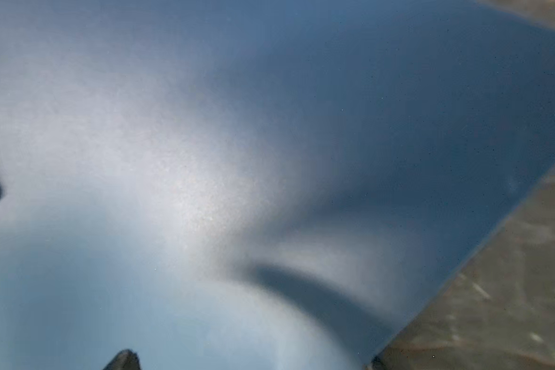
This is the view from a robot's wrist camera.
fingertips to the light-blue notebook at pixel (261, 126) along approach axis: 0.015 metres.
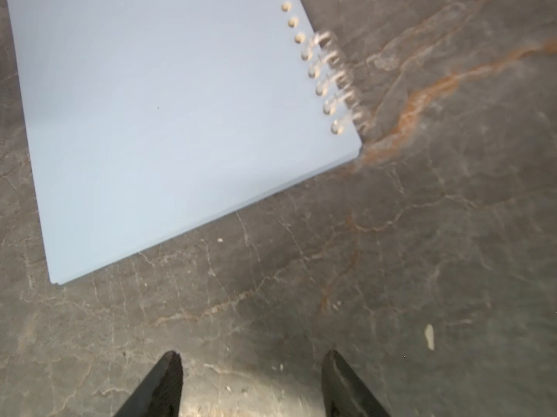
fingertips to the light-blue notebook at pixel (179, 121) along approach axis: 0.090 metres.
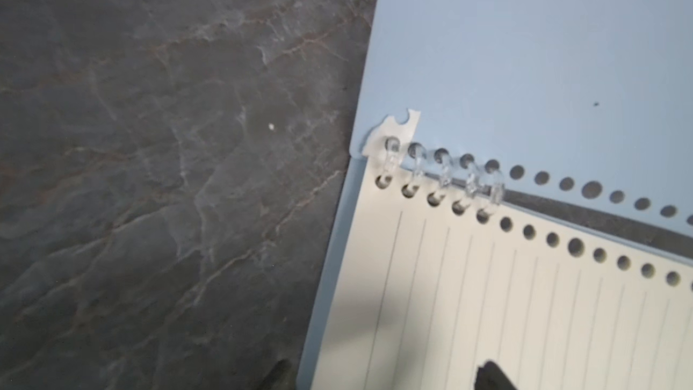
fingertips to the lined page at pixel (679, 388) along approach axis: 0.020 metres.
